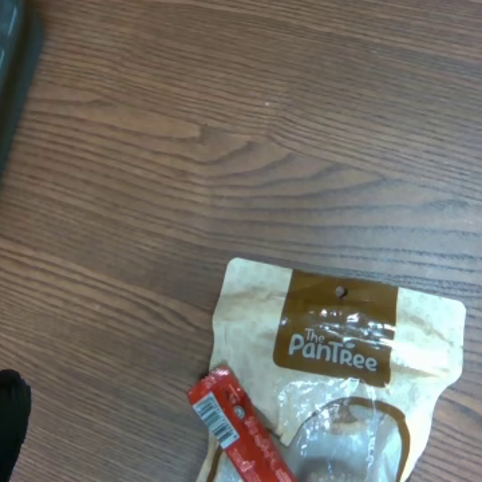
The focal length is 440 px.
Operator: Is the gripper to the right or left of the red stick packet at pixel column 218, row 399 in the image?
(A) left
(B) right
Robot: B
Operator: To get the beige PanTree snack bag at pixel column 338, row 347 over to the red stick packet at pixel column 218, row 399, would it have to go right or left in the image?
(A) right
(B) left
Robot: B
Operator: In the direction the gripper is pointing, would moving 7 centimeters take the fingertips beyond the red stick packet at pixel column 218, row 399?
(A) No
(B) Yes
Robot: A
